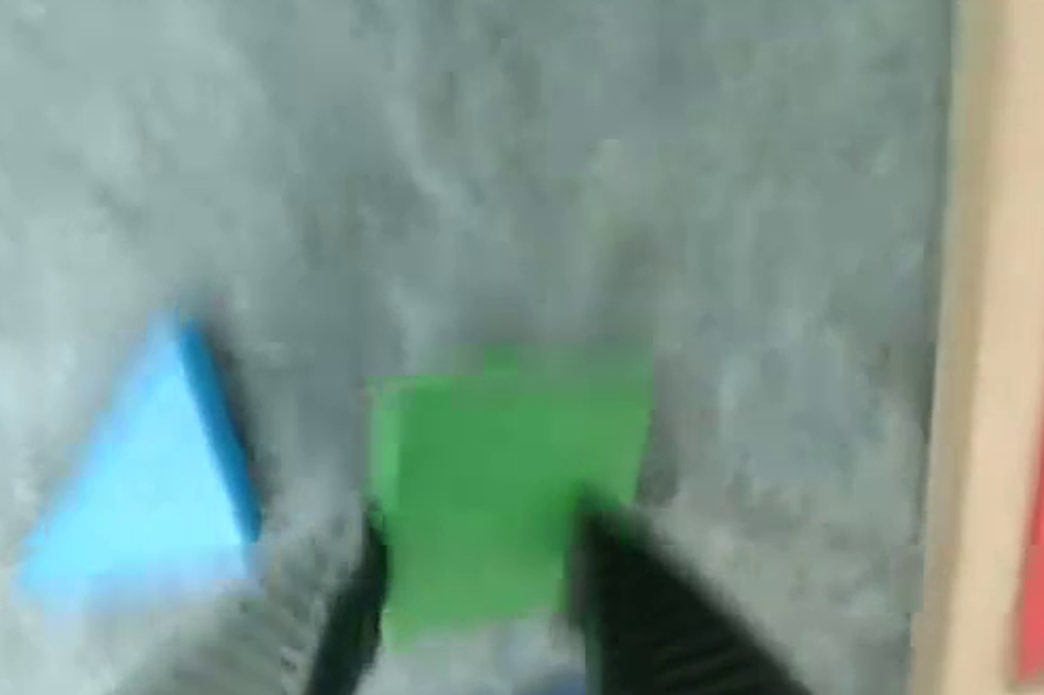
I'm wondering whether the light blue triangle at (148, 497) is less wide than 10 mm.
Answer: no
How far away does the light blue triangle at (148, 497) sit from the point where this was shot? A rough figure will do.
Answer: 119 mm
